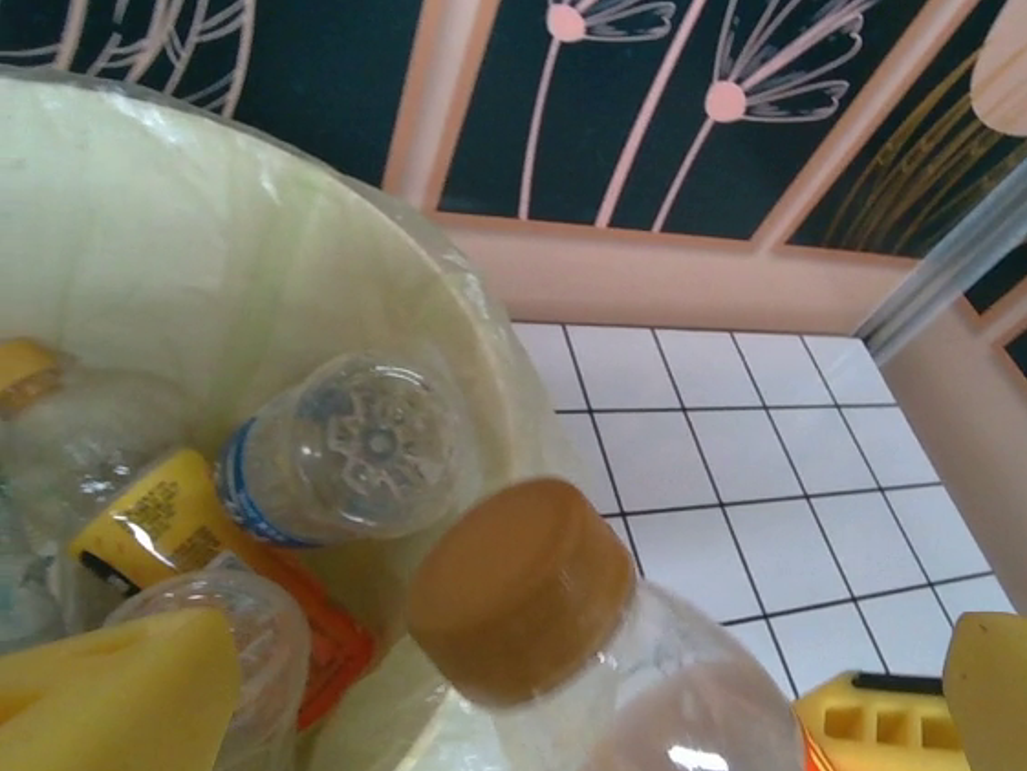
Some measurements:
Q1. After rotating the frame by 180°, which direction from the yellow-labelled bottle at (154, 524), right or left, would you look to find the blue-labelled bottle at (337, 451)?
A1. Left.

Q2. Would moving the gripper rightward in the image take it from the yellow-labelled bottle at (154, 524) toward the blue-labelled bottle at (337, 451)?
A2. Yes.

